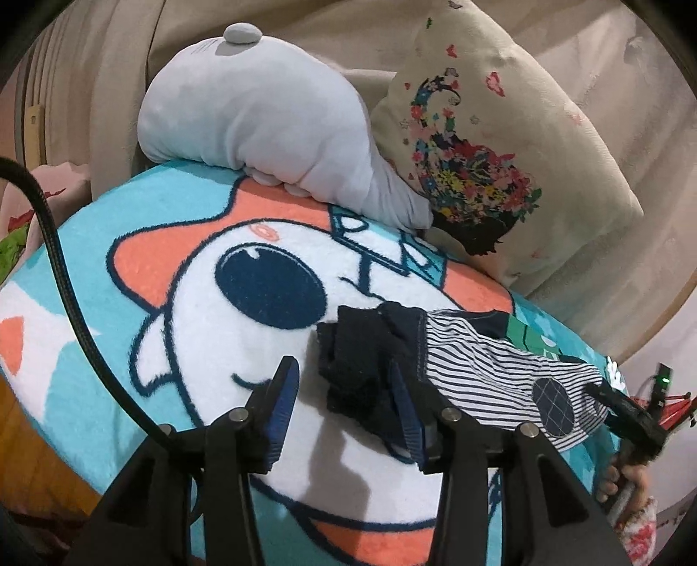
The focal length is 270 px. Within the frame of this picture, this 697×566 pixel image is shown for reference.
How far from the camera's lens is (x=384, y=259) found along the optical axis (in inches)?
11.57

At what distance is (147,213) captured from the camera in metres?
0.210

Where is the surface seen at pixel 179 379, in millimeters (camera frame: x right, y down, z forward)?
(-105, 55, 137)

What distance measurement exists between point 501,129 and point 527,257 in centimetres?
18.2

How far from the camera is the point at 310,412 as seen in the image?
15.6 cm

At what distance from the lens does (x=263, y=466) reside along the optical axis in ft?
0.216

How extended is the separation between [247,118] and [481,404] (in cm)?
35.3

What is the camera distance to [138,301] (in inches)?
6.08

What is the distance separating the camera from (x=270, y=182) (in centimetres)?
31.7

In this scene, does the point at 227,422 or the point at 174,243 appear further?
the point at 174,243

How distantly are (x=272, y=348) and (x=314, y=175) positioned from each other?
0.203 meters

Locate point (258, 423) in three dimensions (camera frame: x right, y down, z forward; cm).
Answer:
(-2.8, 4.2, 7.4)

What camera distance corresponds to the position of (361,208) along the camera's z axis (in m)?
0.322

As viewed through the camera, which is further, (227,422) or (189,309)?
(189,309)

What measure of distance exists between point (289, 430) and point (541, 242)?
346 mm

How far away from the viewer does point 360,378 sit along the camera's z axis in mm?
144

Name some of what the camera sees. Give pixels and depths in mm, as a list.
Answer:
- blanket (183, 314): 166 mm

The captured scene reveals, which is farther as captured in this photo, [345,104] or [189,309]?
[345,104]
